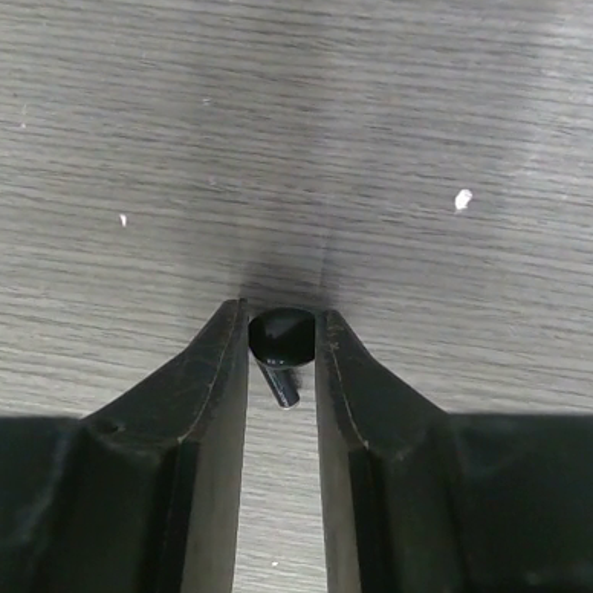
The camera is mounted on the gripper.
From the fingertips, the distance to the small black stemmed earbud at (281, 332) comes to 0.3 cm.
